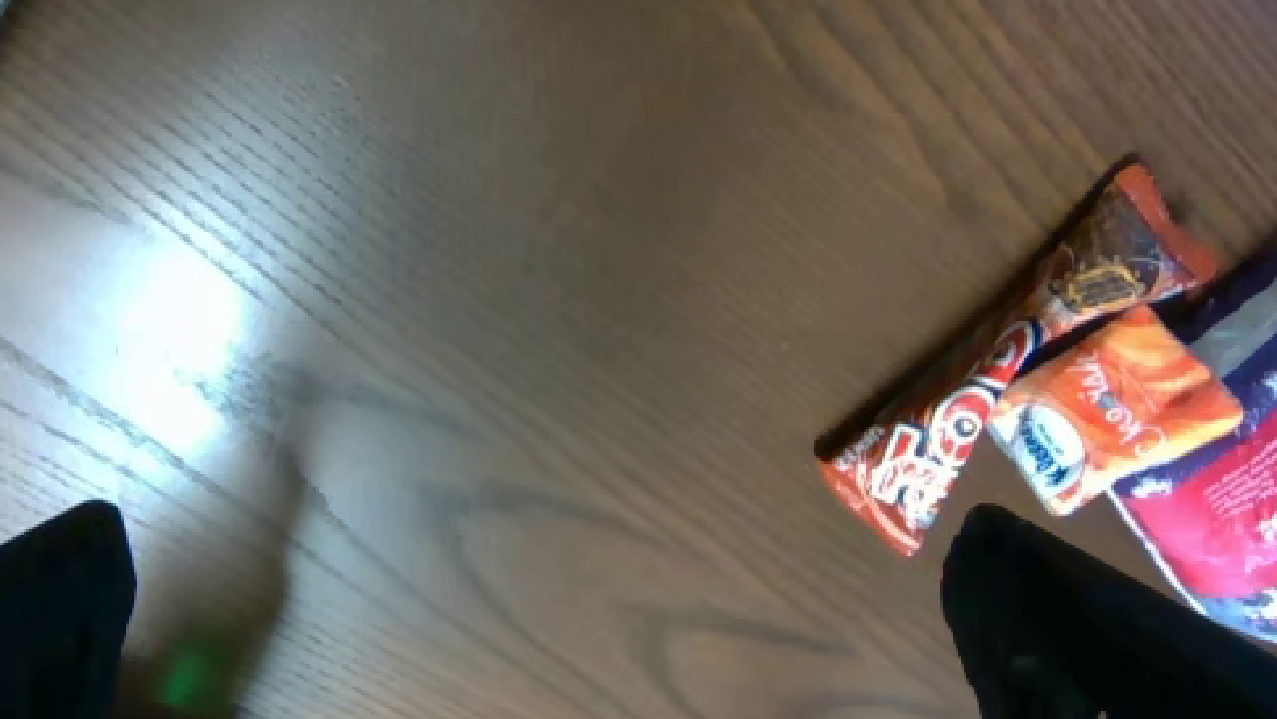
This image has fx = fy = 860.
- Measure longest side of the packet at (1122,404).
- It comes to about 7.4 cm.
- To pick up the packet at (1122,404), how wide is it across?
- Maybe 4.9 cm.
